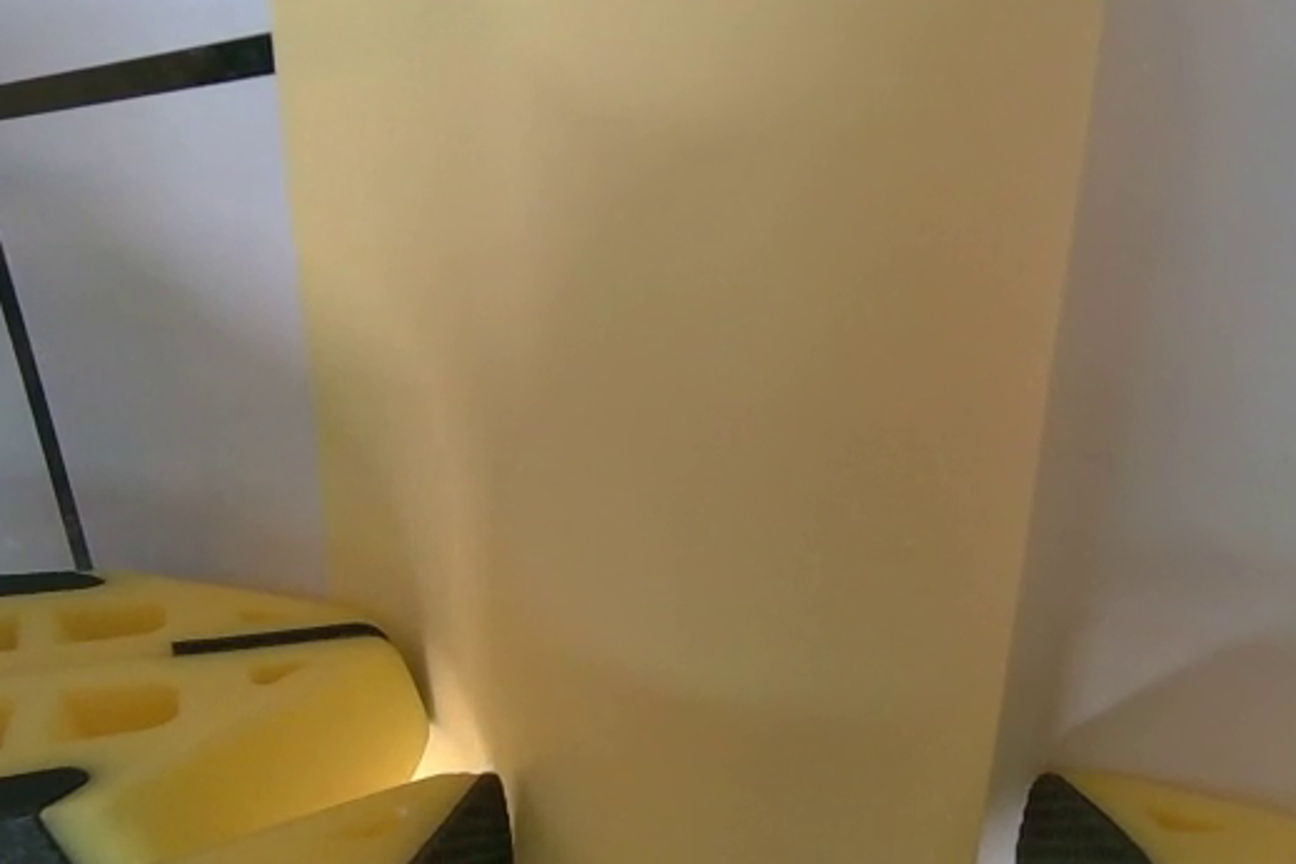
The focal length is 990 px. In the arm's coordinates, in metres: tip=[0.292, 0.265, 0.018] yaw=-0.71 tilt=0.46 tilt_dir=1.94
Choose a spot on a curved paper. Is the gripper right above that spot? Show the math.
Curved paper: at (705, 345)
Spot straight below the gripper: (776, 817)
Gap right in the image ≈ -0.006 m
Gap up in the image ≈ 0.044 m
Image right, in the arm's axes = (cos(yaw), sin(yaw)) = (cos(-0.71), sin(-0.71)) = (0.758, -0.652)
Image up, in the arm's axes = (-sin(yaw), cos(yaw)) = (0.652, 0.758)
Move = gap right × image right + gap up × image up = -0.006 × (0.758, -0.652) + 0.044 × (0.652, 0.758) = (0.024, 0.037) m
Goal = tip + move = (0.292, 0.265) + (0.024, 0.037) = (0.316, 0.302) m
Distance to move = √(0.024² + 0.037²) = 0.044 m
Lined up (within 0.02 m)? 0.044 ≥ 0.02, so no
